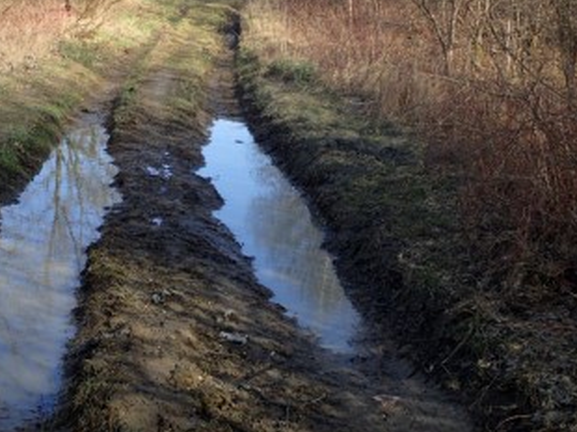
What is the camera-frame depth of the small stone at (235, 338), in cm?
543.0
